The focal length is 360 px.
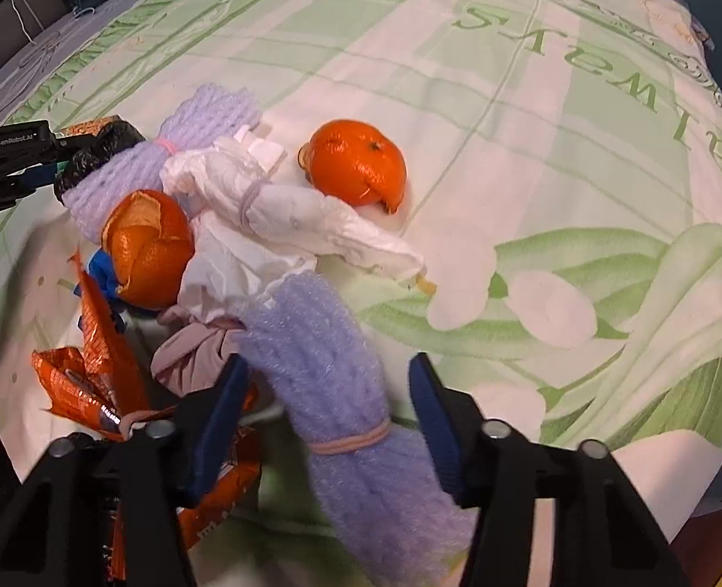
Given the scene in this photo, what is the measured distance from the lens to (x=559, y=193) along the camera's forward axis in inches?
7.29

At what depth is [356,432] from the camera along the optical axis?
0.369 ft

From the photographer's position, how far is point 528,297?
0.164m

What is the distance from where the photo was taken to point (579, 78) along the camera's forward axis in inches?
8.78

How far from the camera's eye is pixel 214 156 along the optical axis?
15.0cm

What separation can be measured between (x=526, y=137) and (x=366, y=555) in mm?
247

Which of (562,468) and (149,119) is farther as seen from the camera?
(149,119)

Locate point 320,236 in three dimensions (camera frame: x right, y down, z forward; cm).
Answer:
(-1.8, -2.5, 15.3)

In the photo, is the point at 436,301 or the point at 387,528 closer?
the point at 387,528

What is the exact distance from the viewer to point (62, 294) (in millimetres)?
189

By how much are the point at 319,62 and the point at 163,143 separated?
0.536 ft

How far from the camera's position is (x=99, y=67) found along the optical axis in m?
0.373

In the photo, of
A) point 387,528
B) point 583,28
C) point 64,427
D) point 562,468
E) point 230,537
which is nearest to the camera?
point 562,468

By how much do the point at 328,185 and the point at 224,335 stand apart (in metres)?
0.094

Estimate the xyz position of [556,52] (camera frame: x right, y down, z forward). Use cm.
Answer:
(19.1, -21.7, 23.8)

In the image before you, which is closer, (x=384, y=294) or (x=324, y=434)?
(x=324, y=434)

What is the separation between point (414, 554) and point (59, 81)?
2.761 ft

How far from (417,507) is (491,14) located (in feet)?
1.362

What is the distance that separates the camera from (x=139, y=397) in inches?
4.83

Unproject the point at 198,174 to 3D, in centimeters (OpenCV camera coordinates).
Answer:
(-7.6, -5.6, 14.7)

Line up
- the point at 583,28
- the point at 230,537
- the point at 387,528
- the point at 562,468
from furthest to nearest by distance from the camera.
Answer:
the point at 583,28 → the point at 230,537 → the point at 387,528 → the point at 562,468

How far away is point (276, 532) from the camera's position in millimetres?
128

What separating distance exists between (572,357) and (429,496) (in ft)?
0.317
